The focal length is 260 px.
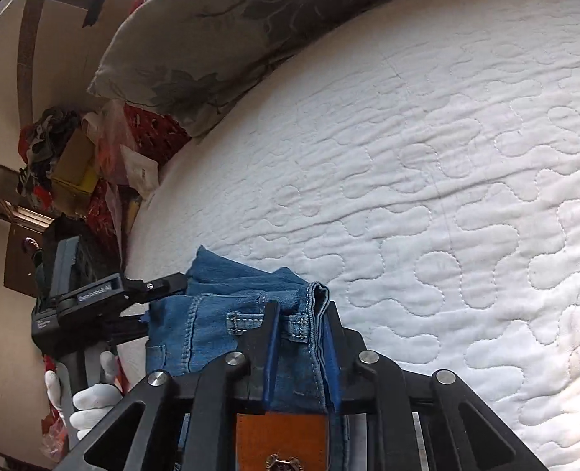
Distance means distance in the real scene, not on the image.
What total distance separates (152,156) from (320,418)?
755 mm

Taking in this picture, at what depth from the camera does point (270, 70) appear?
323 millimetres

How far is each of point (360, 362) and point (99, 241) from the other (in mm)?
955

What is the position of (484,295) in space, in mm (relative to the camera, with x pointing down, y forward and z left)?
(26, 88, -86)

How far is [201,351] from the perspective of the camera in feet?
0.487

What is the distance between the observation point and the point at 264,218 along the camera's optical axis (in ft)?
0.669

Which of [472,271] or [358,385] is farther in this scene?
[472,271]

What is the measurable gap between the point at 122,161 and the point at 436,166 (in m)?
0.818

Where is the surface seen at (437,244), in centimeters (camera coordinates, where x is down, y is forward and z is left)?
(0.4, 11.0, -7.2)

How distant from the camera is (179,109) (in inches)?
15.64

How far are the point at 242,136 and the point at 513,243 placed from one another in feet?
0.956

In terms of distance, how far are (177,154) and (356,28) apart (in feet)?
1.658

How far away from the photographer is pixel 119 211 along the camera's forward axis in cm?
68.9

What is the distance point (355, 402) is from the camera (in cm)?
6.1

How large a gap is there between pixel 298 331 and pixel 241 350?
3.4 cm

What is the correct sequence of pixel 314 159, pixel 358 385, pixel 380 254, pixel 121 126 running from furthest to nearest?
pixel 121 126
pixel 314 159
pixel 380 254
pixel 358 385

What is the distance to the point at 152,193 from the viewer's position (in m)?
0.619

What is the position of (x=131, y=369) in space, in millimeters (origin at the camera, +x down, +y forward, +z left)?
(305, 451, 368)

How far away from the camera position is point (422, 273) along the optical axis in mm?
112

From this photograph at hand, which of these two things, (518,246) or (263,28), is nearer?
(518,246)

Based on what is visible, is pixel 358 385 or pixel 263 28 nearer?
pixel 358 385

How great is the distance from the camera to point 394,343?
11.2 centimetres

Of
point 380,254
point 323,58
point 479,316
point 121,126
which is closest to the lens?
point 479,316
